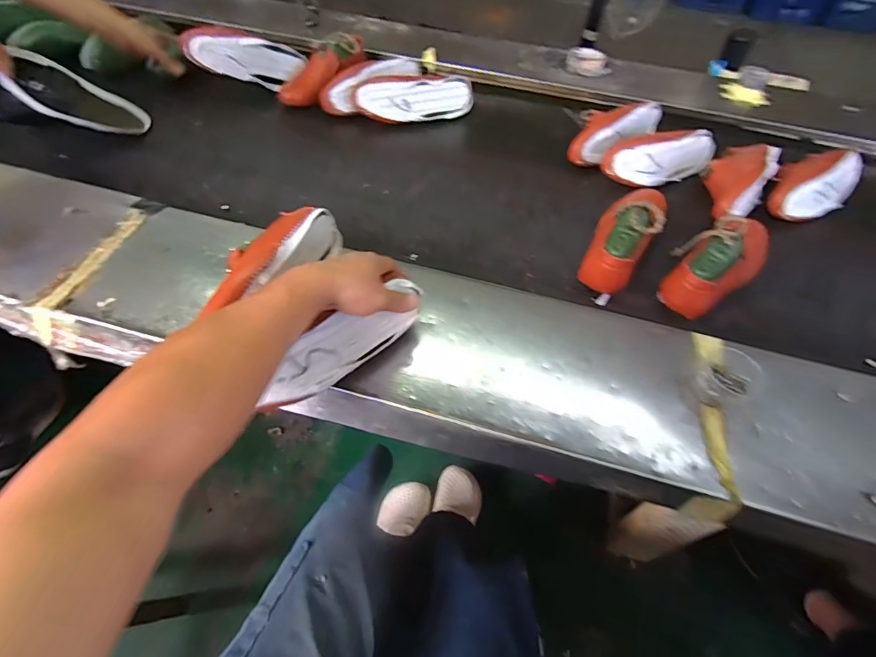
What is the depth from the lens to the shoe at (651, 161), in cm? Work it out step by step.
Edge pixels: (601, 171), (715, 143)
Real span parallel to the image plane ≈ 22.7 cm
Apparent span = √((715 - 601)² + (171 - 143)²) = 117 px
Focal length ≈ 440 px
Depth = focal length · real span / apparent span = 440 · 22.7 / 117 = 85.4 cm
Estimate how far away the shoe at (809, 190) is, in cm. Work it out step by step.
Edge pixels: (767, 198), (862, 174)
Real span parallel to the image plane ≈ 18.0 cm
Apparent span = √((862 - 767)² + (198 - 174)²) = 98 px
Depth = focal length · real span / apparent span = 440 · 18.0 / 98 = 80.8 cm
